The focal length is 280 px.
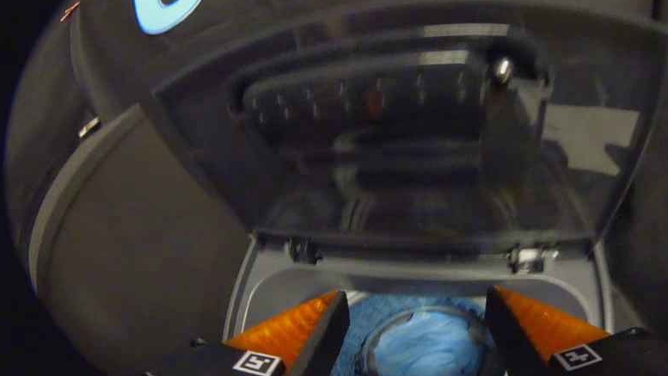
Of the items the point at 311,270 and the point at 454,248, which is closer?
the point at 454,248

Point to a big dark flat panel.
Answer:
[134, 237]

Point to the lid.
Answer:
[418,134]

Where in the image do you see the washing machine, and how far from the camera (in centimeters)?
(264, 288), 30.8 centimeters

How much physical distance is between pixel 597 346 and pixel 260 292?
1.052 ft

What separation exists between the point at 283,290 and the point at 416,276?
16.0 centimetres

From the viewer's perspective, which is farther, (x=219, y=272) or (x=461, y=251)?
(x=219, y=272)

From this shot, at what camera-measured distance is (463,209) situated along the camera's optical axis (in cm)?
20.5

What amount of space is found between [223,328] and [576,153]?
41.8 cm

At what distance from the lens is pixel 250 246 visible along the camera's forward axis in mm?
353

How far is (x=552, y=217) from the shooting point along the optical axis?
183mm

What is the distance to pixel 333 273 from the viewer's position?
0.29 meters

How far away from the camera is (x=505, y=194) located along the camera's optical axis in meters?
0.18

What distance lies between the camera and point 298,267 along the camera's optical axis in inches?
12.02

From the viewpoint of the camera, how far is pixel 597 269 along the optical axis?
18.1cm

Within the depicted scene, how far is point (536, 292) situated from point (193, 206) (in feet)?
1.25

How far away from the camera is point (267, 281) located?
0.31 metres

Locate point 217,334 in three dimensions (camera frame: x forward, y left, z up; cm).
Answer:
(28.5, 16.3, -20.2)

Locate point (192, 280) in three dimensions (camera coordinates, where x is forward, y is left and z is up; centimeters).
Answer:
(27.7, 17.1, -11.6)

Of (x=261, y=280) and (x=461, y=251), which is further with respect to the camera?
(x=261, y=280)
